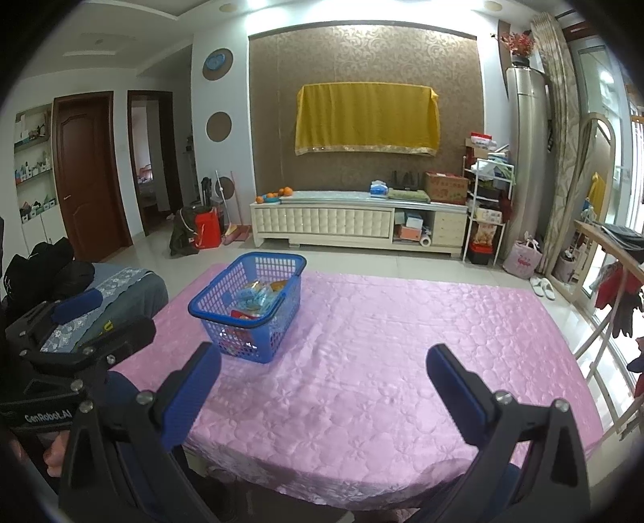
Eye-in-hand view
[request] Give me the range from the camera to pixel <139, 313>.
[reply] approx. 0.71 metres
[request] For pixel <227, 105> and pixel <442, 416>, how much farther from the camera is the first?
[reply] approx. 1.42 metres
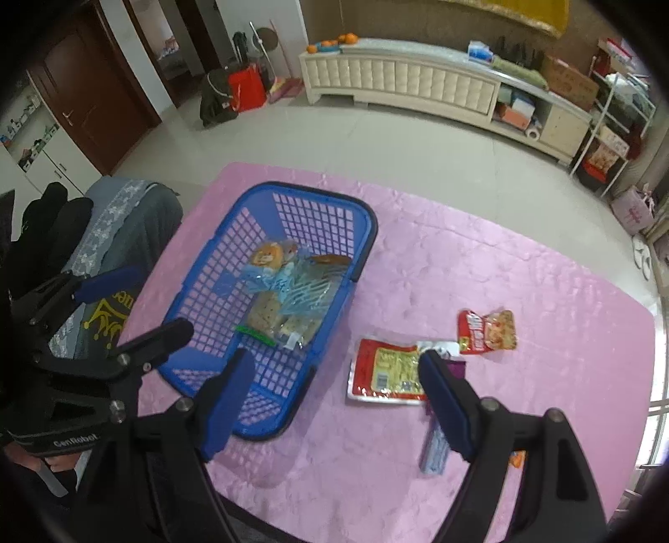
[request] Give me the range from the camera to pixel <340, 292>.
[reply] approx. 0.23 metres
[request] For pixel <311, 81> and pixel <173, 223>, how much farther from the camera is the first?
[reply] approx. 0.53 metres
